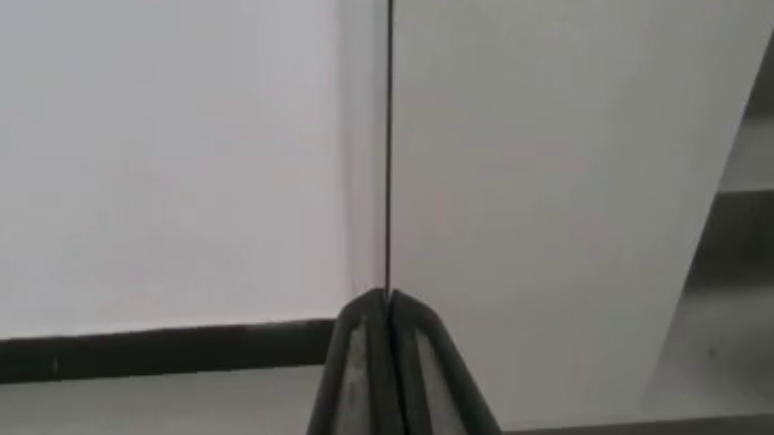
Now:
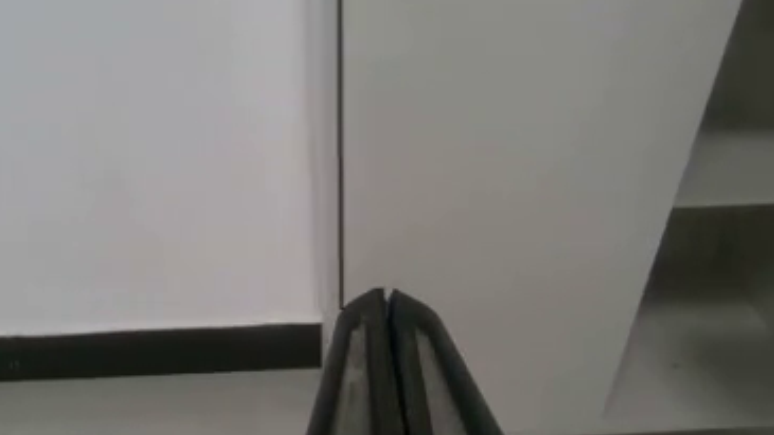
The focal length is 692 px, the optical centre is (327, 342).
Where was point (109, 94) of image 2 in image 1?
[146, 95]
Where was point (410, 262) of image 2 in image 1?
[453, 253]
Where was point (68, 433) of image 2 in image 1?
[109, 431]
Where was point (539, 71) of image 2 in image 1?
[583, 60]
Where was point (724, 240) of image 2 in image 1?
[758, 226]
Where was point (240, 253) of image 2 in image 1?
[275, 250]
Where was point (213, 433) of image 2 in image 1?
[250, 429]
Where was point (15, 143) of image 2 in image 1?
[55, 146]
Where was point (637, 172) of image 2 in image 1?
[680, 159]
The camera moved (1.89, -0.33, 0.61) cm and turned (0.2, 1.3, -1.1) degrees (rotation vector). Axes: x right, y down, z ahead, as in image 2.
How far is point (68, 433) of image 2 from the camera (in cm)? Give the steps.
Same point in image 1: (109, 431)
Lens distortion: small
Without the rotation = (109, 431) rotated by (-0.2, -1.3, 1.1) degrees = (90, 430)
Disparity in x = 90 - 68 = 22 px
Pixels from centre = 90 - 327 = -237 px
Depth = (focal length * move right - pixels from centre * move ahead) / disparity = (692 * 1.89 - (-237) * 0.61) / 22 = (1307.88 - (-144.57)) / 22 = 1452.45 / 22 = 66.0 cm
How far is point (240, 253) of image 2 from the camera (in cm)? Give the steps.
Same point in image 1: (275, 250)
Lens distortion: small
Without the rotation = (275, 250) rotated by (-0.2, -1.3, 1.1) degrees = (261, 251)
Disparity in x = 261 - 240 = 21 px
Pixels from centre = 261 - 327 = -66 px
Depth = (focal length * move right - pixels from centre * move ahead) / disparity = (692 * 1.89 - (-66) * 0.61) / 21 = (1307.88 - (-40.26)) / 21 = 1348.14 / 21 = 64.2 cm
